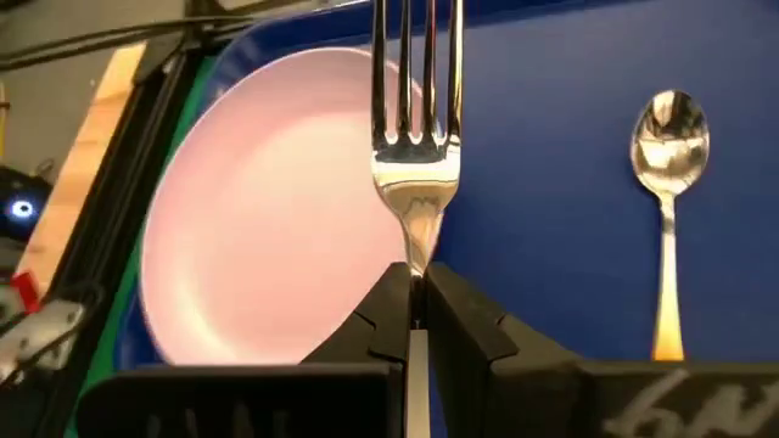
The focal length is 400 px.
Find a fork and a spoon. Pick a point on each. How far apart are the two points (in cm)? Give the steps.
Fork: pixel (415, 162), depth ~ 10.8 cm
Spoon: pixel (670, 144), depth ~ 21.9 cm
Difference in the image plane ~ 15.2 cm
Depth difference = 21.9 - 10.8 = 11.1 cm
Straight-line distance = sqrt(difference in the image plane**2 + depth difference**2) = sqrt(15.2**2 + 11.1**2) = 18.8 cm
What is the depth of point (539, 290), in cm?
22.3
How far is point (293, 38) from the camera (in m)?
0.36
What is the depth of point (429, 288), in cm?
9.4
